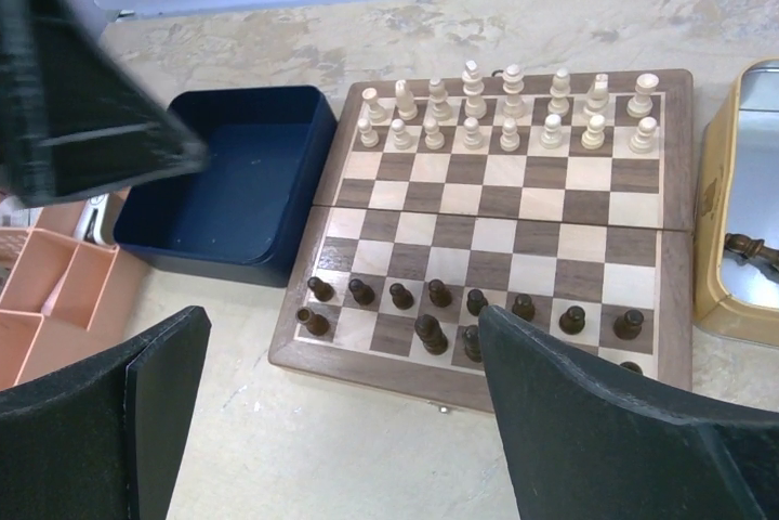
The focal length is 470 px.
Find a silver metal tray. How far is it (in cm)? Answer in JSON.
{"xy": [764, 189], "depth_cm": 33.0}
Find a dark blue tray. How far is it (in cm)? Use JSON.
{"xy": [209, 222], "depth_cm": 48.9}
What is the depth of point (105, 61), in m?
0.182
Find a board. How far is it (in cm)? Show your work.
Location: (556, 224)
Opposite edges: (302, 244), (691, 239)
Size in the image = √((691 - 302)² + (244 - 239)²) = 389 px
Physical size ≈ 28.7 cm
Distance from the camera = focal length · physical size / size in the image = 470 · 28.7 / 389 = 34.7 cm
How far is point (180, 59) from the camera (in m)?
0.626
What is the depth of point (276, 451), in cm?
37.2
